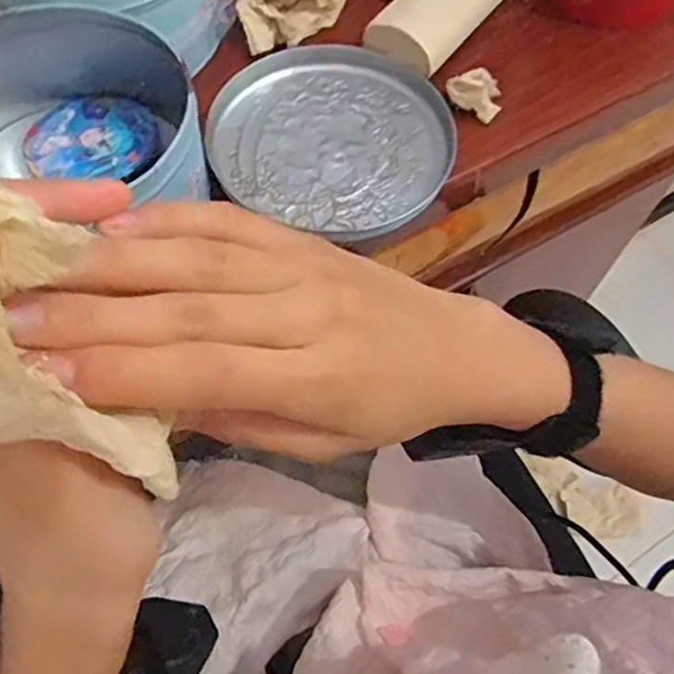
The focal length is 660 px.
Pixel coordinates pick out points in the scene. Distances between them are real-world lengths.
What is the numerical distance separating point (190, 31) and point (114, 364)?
286mm

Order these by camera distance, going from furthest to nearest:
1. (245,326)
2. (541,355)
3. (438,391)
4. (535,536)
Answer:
(535,536) > (541,355) > (438,391) > (245,326)

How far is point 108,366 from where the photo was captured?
0.155 meters

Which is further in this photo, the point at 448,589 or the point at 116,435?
the point at 448,589

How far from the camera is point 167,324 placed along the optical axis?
169mm

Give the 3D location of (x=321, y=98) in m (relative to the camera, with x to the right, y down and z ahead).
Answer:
(-0.010, -0.140, 0.402)

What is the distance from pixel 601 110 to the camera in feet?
1.375

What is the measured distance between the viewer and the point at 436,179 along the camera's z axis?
373mm

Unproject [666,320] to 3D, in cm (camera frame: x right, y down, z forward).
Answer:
(65.4, -3.0, 135.5)

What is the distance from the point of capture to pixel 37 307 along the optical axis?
0.155 metres

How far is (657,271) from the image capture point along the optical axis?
1335 mm

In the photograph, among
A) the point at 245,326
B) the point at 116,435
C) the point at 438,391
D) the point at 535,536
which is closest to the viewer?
the point at 116,435

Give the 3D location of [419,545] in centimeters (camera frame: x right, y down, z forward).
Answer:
(5.4, 13.9, 43.6)

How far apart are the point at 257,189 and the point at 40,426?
0.853ft

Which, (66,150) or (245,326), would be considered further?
(66,150)

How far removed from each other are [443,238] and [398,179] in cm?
10.2

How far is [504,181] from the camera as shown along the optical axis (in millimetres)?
458

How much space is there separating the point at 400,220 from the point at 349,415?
18.2cm

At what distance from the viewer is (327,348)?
0.188 metres

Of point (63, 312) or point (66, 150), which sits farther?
point (66, 150)

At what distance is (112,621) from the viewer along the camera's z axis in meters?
0.176

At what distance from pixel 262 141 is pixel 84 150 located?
9.6 centimetres

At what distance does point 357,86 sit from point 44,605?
33.3 centimetres
